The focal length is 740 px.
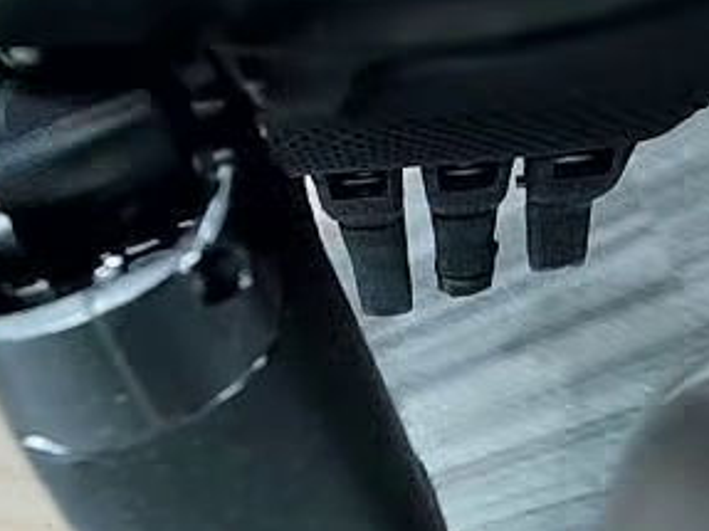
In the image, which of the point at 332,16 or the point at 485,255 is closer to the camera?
the point at 332,16

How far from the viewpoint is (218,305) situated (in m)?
0.06

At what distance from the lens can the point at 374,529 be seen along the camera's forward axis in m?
0.07

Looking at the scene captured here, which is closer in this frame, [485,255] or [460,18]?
[460,18]

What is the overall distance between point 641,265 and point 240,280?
1.888 ft

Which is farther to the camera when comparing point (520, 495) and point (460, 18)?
point (520, 495)

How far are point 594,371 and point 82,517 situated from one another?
1.832 feet

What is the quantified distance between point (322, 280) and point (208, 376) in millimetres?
13

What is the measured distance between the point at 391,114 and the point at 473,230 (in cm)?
8.6

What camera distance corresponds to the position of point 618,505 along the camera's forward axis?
84mm

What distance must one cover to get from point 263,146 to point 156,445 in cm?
2.6

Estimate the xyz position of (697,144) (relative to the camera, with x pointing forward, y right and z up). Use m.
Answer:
(0.591, 0.267, 0.092)

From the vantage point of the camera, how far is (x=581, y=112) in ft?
0.22

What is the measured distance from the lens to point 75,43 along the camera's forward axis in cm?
5.5

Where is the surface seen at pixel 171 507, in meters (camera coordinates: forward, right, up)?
(0.060, -0.015, -0.020)

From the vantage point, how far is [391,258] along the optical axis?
0.15 meters

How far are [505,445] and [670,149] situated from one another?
268 mm

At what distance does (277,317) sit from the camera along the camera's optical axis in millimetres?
58

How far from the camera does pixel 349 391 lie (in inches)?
2.51

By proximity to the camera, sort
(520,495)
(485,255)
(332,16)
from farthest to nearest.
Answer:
(520,495) → (485,255) → (332,16)

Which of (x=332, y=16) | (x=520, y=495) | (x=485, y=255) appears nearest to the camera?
(x=332, y=16)

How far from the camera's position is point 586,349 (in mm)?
582

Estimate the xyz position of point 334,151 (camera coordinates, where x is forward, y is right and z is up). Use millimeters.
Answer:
(73, -2, 11)
